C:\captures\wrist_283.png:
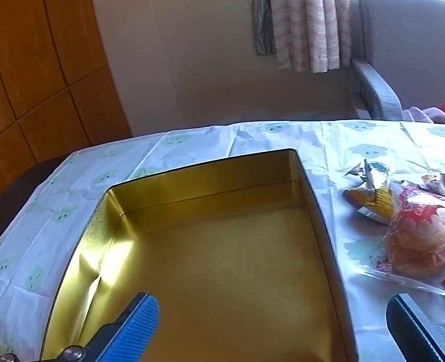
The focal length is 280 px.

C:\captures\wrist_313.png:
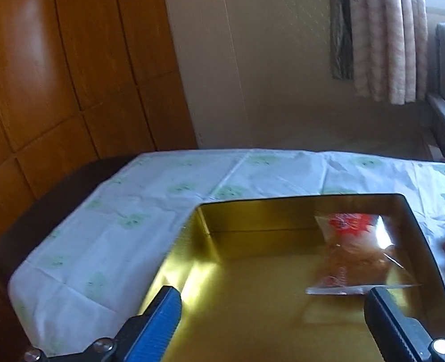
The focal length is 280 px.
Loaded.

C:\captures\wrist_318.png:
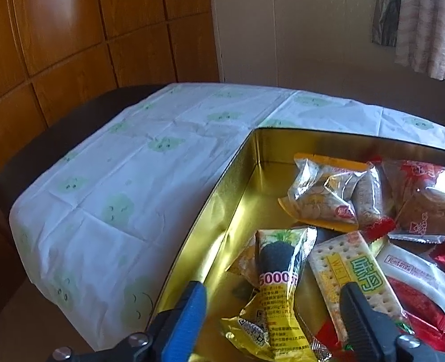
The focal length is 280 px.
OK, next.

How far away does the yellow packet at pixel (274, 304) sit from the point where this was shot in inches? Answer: 6.3
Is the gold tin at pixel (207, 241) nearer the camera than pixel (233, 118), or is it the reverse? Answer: gold tin at pixel (207, 241)
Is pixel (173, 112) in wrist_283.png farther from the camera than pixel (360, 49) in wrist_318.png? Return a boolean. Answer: True
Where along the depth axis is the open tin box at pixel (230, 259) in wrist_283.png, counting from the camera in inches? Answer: 11.4
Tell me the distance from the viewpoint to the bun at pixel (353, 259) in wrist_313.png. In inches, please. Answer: 9.2
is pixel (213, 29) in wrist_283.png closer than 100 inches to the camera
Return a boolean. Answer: True
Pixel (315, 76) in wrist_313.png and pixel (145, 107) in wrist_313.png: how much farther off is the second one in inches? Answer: 8.4
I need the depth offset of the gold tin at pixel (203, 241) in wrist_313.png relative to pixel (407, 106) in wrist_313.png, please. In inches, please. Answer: -28.2
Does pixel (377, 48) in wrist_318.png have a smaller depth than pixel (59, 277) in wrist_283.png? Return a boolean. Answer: False
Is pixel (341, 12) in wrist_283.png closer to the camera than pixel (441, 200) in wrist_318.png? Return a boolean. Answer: False
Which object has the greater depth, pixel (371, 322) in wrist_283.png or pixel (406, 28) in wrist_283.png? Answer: pixel (406, 28) in wrist_283.png
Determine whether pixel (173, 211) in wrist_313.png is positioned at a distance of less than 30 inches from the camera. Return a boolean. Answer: True
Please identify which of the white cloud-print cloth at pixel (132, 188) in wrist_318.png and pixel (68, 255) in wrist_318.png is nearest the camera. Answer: pixel (68, 255) in wrist_318.png
